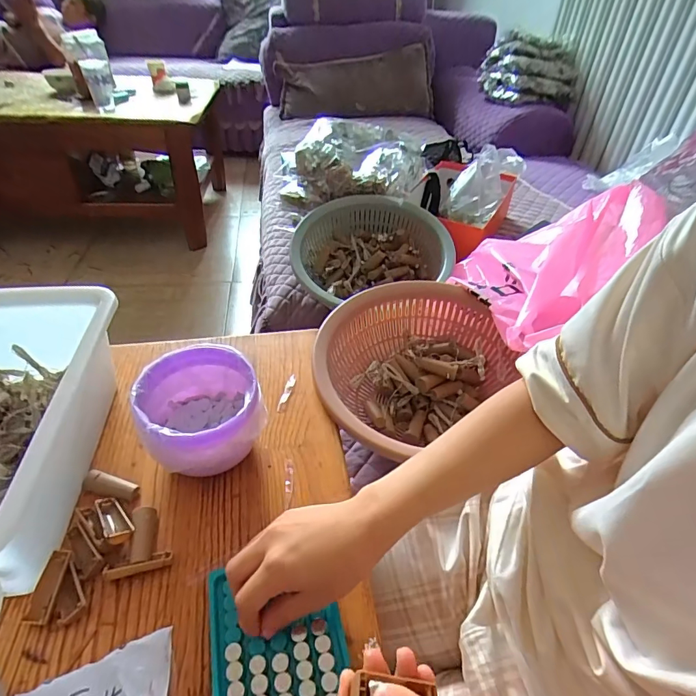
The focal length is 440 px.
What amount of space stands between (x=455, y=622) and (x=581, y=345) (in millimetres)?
264

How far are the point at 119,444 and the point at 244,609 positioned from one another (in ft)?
0.776

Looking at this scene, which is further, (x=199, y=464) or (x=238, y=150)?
(x=238, y=150)

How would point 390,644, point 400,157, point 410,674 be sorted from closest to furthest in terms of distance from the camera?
point 410,674 → point 390,644 → point 400,157

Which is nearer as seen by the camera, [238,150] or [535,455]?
[535,455]

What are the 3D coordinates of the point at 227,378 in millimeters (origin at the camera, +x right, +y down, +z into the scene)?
(-123, 31, 448)

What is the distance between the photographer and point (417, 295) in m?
0.625

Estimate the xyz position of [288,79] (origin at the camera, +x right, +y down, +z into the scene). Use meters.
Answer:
(-0.217, -0.982, 1.601)

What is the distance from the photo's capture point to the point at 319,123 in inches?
35.39

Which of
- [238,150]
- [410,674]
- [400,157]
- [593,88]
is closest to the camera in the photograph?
[410,674]

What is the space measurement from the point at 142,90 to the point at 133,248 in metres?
0.585

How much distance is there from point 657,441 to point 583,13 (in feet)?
4.933

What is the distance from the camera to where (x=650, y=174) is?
74.9cm

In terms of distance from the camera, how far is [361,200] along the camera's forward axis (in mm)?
834

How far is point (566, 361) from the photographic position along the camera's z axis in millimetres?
335

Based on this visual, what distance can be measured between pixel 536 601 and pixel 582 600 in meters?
0.036

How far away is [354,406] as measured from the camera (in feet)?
1.969

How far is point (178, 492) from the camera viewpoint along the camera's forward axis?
410 millimetres

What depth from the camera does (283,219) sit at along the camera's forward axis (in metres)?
1.056

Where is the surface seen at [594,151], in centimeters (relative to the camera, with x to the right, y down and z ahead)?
(76.8, -61.4, 136.7)

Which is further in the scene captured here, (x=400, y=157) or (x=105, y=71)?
(x=105, y=71)

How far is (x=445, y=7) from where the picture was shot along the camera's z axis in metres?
1.833

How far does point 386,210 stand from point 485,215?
0.224 metres
